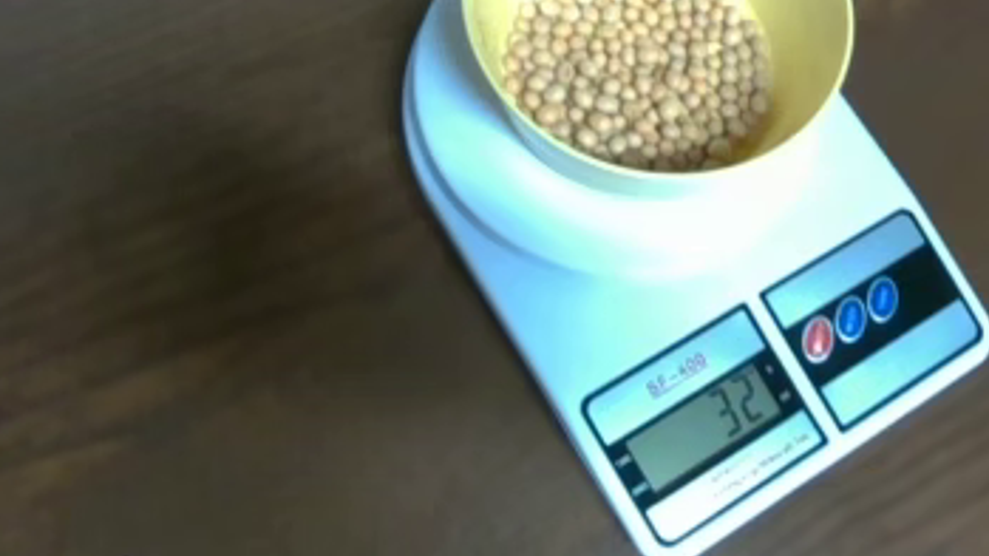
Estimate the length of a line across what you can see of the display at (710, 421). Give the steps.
Actual size ~ 5.0 cm
Edge pixels: (641, 466), (765, 387)
Size in the image = sqrt((765 - 641)**2 + (466 - 387)**2) = 147 px
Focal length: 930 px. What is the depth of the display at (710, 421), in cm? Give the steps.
Distance = focal length * actual size / size in the image = 930 * 5.0 / 147 = 31.6 cm
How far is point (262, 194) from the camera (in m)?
0.329
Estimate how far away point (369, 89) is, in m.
0.347
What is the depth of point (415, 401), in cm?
31.5
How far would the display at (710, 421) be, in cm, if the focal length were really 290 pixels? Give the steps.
Distance = focal length * actual size / size in the image = 290 * 5.0 / 147 = 9.9 cm
